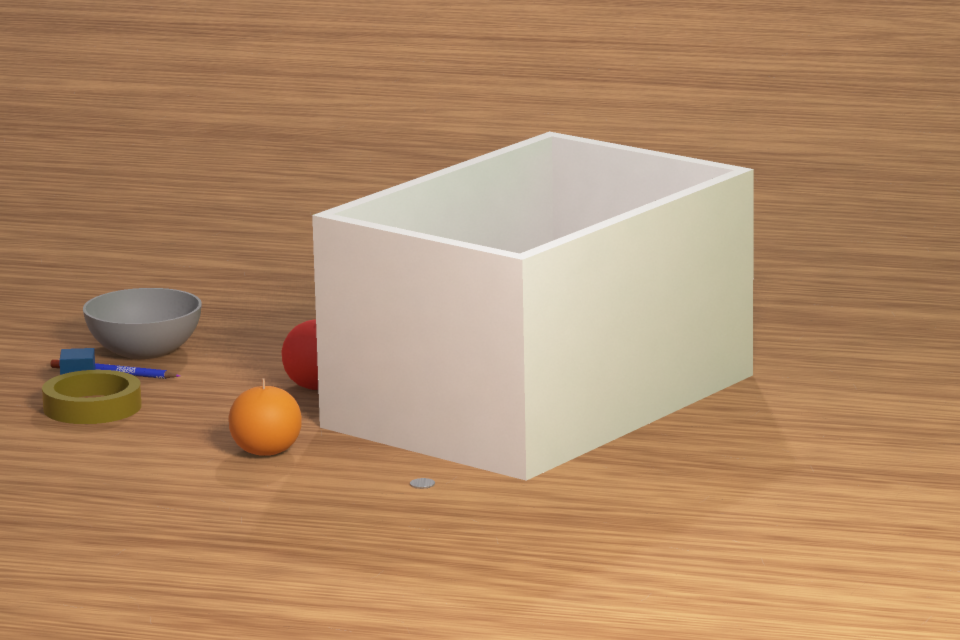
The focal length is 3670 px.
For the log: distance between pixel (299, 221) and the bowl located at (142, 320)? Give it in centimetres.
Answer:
Somewhere around 45 cm.
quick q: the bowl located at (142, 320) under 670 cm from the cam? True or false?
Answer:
true
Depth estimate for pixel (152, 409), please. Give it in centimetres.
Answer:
Its depth is about 371 cm.
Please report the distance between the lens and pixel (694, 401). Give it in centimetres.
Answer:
Close to 370 cm.
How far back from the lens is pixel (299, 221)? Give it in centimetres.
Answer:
Roughly 434 cm.
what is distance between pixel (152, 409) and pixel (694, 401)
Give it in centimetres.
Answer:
My estimate is 55 cm.
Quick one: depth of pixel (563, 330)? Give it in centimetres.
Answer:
The camera is 350 cm from pixel (563, 330).
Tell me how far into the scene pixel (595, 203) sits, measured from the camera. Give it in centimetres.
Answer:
Roughly 383 cm.
